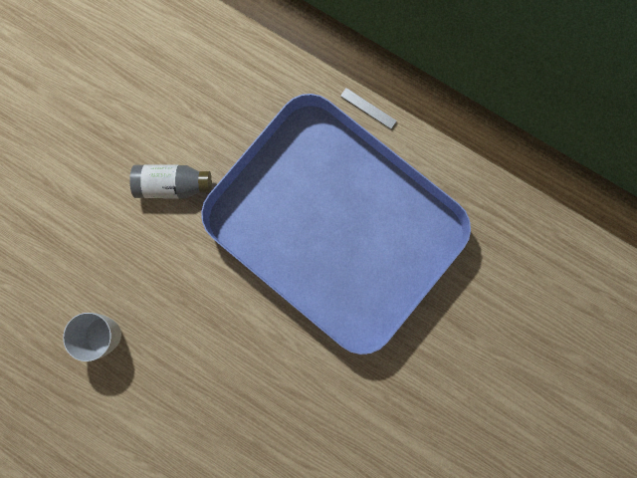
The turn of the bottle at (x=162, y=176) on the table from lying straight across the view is 1°.
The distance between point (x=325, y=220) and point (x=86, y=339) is 37.3 centimetres.
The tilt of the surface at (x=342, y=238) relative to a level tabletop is 0°.
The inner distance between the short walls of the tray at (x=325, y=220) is 30.7 centimetres.
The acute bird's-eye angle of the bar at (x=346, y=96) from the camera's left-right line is 34°.
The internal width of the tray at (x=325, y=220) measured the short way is 24.3 centimetres.
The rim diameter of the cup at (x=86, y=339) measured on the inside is 6.1 centimetres.
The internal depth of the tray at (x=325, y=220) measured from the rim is 4.8 centimetres.
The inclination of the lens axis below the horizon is 83°.
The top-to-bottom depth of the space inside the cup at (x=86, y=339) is 6.0 centimetres.
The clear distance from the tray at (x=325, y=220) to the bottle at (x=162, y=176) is 0.8 centimetres.
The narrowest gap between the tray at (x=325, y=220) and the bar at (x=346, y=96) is 2.7 centimetres.
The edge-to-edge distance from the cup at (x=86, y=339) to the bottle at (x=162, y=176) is 16.6 centimetres.
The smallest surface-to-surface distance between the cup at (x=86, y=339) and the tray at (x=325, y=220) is 17.4 centimetres.
